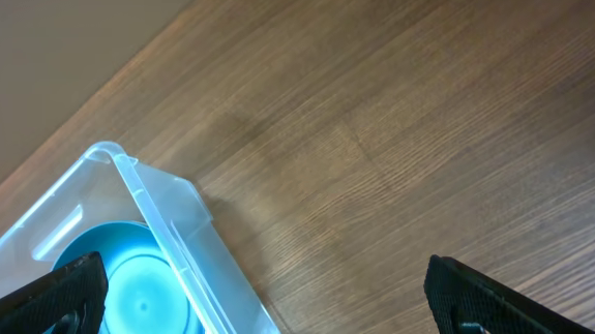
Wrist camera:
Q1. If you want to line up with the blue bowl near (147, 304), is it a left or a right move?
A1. left

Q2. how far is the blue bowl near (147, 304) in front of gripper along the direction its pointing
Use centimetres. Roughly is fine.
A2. 20

